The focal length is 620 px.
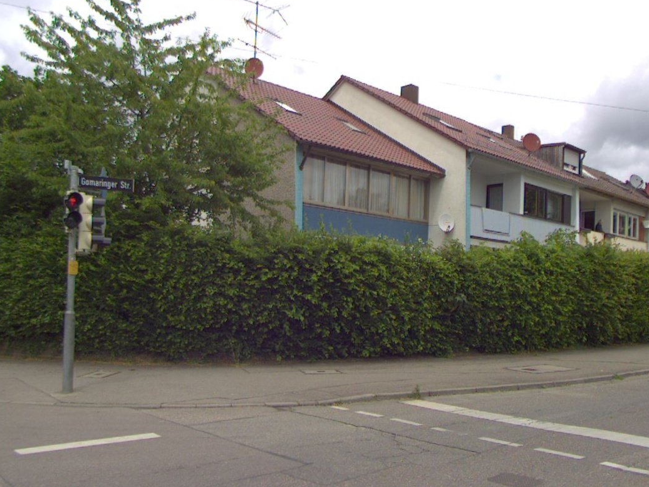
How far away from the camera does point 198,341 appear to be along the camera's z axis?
43.0 feet

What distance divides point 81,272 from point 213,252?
9.04 feet

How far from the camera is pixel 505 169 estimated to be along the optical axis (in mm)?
26170

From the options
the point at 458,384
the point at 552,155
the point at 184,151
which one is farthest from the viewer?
the point at 552,155

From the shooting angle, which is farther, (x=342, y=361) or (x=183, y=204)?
(x=183, y=204)

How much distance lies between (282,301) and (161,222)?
2.97 m

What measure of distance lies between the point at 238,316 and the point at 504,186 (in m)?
16.5

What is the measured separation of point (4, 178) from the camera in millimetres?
13468

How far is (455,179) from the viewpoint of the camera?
22949 mm

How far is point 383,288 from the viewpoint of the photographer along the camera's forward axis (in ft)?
45.0

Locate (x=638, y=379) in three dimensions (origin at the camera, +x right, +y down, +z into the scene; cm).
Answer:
(594, 250, 1191)

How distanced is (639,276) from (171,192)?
14.2 meters

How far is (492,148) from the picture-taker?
2411 centimetres

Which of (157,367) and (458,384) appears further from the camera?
(157,367)

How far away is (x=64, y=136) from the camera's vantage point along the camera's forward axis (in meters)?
13.3

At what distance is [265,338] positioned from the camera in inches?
527

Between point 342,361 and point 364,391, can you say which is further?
point 342,361

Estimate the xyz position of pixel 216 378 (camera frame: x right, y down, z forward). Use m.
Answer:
(-1.87, 2.25, 10.47)

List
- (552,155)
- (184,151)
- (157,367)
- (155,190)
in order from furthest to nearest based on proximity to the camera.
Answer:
(552,155) → (184,151) → (155,190) → (157,367)

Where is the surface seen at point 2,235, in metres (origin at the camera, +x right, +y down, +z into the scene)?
(-7.12, -0.16, 13.33)

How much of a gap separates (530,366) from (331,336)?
14.1 feet

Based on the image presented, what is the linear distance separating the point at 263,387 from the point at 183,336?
3.72 metres

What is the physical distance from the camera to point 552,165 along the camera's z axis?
29383mm
